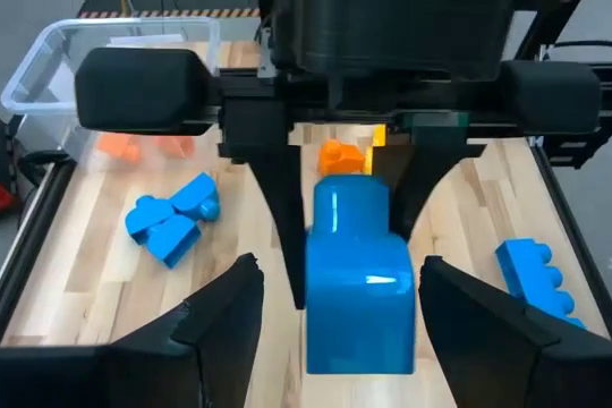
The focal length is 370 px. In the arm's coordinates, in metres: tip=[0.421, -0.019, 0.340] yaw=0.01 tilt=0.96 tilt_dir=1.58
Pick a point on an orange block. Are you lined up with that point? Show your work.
Orange block: at (340, 154)
Spot straight below the gripper: (343, 271)
Gap right in the image ≈ 0.031 m
Gap up in the image ≈ 0.318 m
Image right, in the arm's axes = (cos(yaw), sin(yaw)) = (cos(0.01), sin(0.01)) = (1.000, 0.010)
Image up, in the arm's axes = (-sin(yaw), cos(yaw)) = (-0.010, 1.000)
Move = gap right × image right + gap up × image up = 0.031 × (1.000, 0.010) + 0.318 × (-0.010, 1.000) = (0.028, 0.318) m
Target = tip + move = (0.421, -0.019) + (0.028, 0.318) = (0.449, 0.299) m
Distance to move = √(0.028² + 0.318²) = 0.319 m
Lined up (within 0.02 m)? 0.319 ≥ 0.02, so no
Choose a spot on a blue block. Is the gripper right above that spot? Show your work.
Blue block: at (359, 277)
Spot straight below the gripper: (343, 271)
Gap right in the image ≈ 0.005 m
Gap up in the image ≈ -0.002 m
Image right, in the arm's axes = (cos(yaw), sin(yaw)) = (cos(0.01), sin(0.01)) = (1.000, 0.010)
Image up, in the arm's axes = (-sin(yaw), cos(yaw)) = (-0.010, 1.000)
Move = gap right × image right + gap up × image up = 0.005 × (1.000, 0.010) + (-0.002) × (-0.010, 1.000) = (0.005, -0.002) m
Target = tip + move = (0.421, -0.019) + (0.005, -0.002) = (0.426, -0.021) m
Distance to move = √(0.005² + (-0.002)²) = 0.005 m
Lined up (within 0.02 m)? 0.005 < 0.02, so yes
